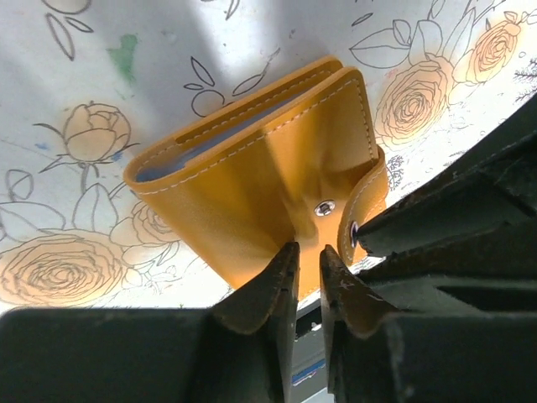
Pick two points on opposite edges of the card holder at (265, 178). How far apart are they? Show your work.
Physical size ≈ 7.4 cm
Edges: (186, 242), (376, 144)
Size in pixels = √((376 - 186)² + (242 - 144)²) = 214 px
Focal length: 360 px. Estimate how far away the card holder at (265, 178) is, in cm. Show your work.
Distance from the camera = focal length · physical size / size in pixels = 360 · 7.4 / 214 = 12.4 cm
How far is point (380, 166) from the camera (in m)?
0.137
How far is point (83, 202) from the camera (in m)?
0.111
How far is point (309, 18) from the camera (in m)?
0.106
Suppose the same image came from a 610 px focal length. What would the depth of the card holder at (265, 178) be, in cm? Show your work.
Distance from the camera = focal length · physical size / size in pixels = 610 · 7.4 / 214 = 21.1 cm
